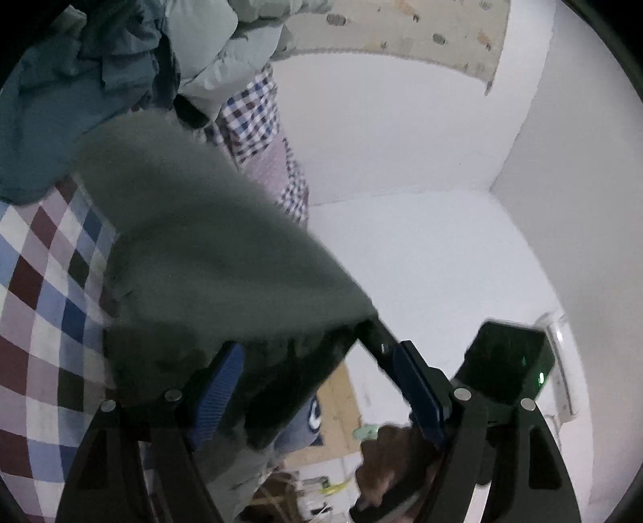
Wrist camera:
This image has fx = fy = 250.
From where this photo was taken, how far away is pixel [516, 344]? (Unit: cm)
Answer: Depth: 13.8 centimetres.
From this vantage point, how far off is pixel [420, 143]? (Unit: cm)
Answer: The camera is 137.9 centimetres from pixel [420, 143].
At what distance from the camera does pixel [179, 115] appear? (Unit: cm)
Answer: It's 36.4 centimetres away.
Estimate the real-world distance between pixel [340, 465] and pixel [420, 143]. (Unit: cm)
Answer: Roughly 191.4 centimetres.
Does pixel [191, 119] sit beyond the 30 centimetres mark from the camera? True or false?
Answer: true
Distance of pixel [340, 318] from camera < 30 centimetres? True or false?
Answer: true
